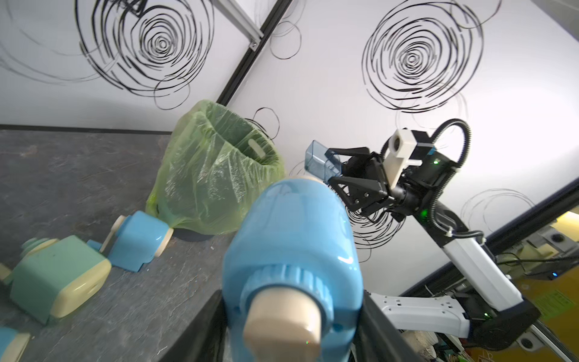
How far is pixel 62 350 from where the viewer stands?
0.24 meters

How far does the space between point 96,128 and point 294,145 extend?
586mm

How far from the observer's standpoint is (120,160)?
482 millimetres

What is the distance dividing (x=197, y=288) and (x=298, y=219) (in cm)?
41.0

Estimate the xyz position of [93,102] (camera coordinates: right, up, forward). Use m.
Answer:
(-0.461, 0.179, 0.479)

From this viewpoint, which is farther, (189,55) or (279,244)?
(189,55)

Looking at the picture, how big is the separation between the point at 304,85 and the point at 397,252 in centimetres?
67.2

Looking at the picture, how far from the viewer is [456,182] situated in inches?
26.00

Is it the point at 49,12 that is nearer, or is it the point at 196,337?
the point at 196,337

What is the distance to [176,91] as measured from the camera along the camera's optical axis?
2.105 feet

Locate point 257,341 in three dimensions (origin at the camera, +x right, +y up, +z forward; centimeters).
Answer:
(-0.9, -4.6, 6.2)

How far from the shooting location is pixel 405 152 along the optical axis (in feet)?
0.96

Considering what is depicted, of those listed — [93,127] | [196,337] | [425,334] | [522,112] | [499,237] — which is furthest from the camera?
[425,334]

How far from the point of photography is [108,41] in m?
0.42

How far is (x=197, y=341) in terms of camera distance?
5.8cm

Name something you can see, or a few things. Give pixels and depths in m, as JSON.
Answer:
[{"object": "blue sharpener", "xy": [291, 251], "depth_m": 0.069}, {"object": "bin liner", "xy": [213, 175], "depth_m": 0.326}, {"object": "matt cream knob", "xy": [282, 316], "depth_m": 0.060}]

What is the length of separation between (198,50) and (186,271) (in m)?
0.57

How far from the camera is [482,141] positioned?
62.3 cm
